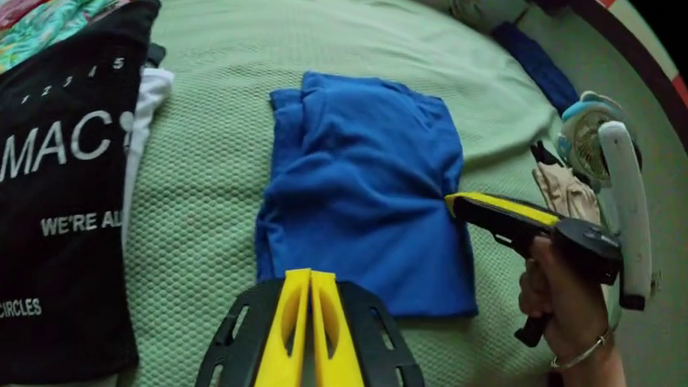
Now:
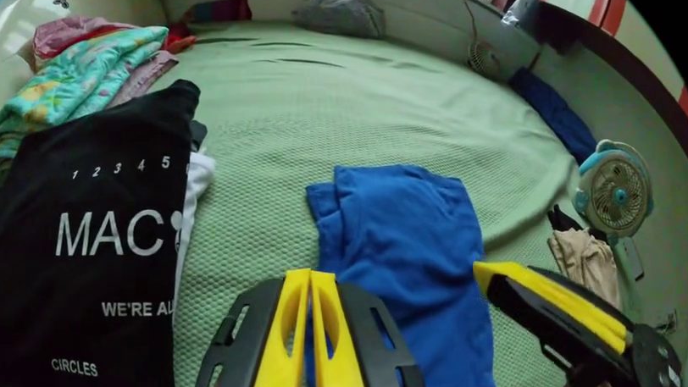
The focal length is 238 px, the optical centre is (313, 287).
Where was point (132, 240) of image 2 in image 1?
[77, 145]
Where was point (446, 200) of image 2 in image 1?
[425, 113]
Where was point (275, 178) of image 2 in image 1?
[240, 87]
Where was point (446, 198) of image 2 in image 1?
[425, 112]
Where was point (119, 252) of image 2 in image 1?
[62, 161]
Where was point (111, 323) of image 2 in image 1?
[52, 244]
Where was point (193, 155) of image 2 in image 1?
[150, 68]
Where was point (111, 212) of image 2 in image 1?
[57, 122]
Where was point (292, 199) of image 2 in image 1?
[259, 105]
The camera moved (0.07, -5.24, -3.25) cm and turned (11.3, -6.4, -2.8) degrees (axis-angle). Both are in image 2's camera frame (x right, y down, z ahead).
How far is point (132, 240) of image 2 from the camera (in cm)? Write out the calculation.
Same point in image 1: (77, 145)
Lens distortion: too large to triangulate
Depth: about 18.5 cm
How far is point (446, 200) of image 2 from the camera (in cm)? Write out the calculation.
Same point in image 1: (425, 113)
Lens distortion: too large to triangulate
Depth: about 32.9 cm
